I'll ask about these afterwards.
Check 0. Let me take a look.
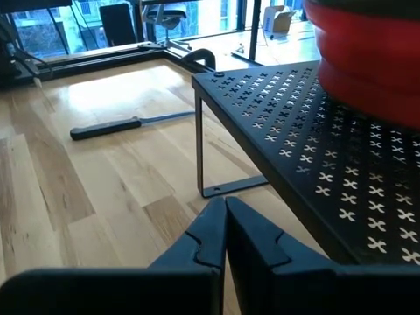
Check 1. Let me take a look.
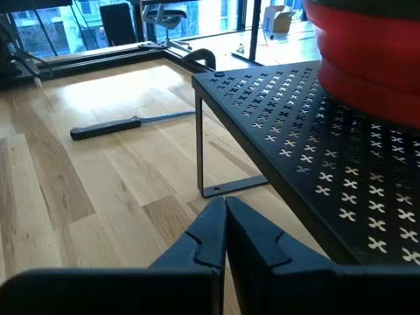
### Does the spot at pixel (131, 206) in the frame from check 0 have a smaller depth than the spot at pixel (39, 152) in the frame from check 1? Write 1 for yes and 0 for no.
1

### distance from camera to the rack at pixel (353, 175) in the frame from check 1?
14.2 cm

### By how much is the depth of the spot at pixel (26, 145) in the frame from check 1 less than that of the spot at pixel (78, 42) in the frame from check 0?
272.3 cm

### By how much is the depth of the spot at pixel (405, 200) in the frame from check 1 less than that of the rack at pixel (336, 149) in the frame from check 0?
3.3 cm

